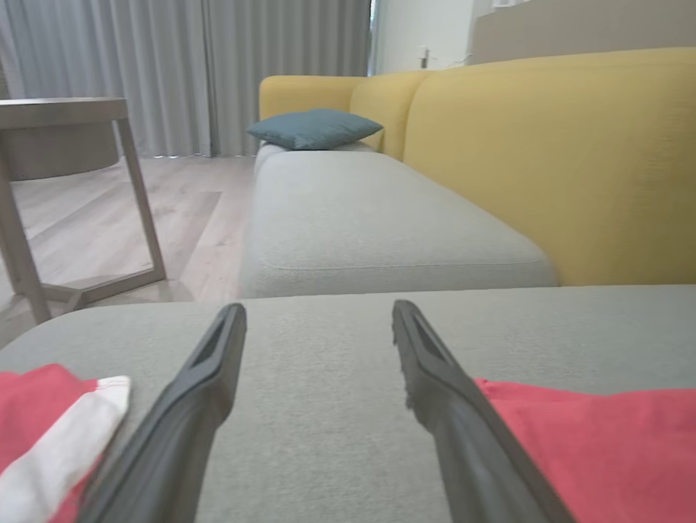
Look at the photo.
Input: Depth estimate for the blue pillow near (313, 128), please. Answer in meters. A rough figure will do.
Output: 1.64m.
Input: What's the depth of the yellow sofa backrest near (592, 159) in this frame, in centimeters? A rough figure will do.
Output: 67cm.
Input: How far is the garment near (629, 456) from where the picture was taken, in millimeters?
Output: 204mm.
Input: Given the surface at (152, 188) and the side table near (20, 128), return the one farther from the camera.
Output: The surface at (152, 188).
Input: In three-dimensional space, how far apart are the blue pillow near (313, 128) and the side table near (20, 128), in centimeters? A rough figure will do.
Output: 111cm.
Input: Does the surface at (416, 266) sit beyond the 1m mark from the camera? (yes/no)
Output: No.
